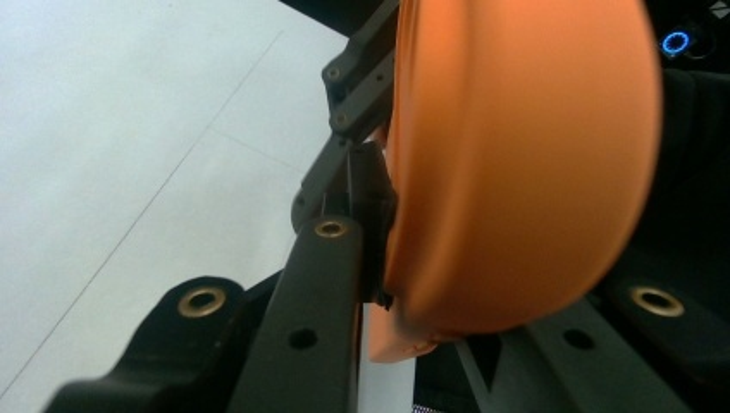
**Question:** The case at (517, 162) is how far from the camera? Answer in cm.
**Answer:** That's 4.7 centimeters.

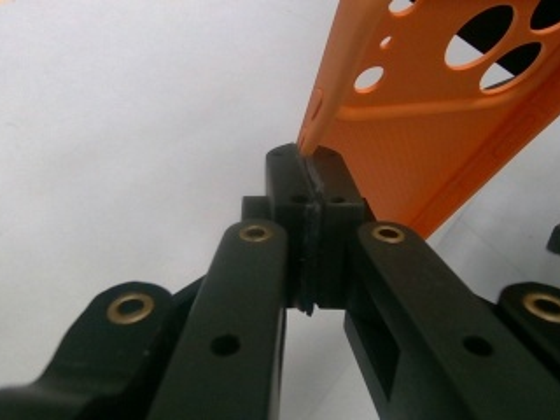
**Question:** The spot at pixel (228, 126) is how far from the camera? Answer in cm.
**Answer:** That's 30.5 centimeters.

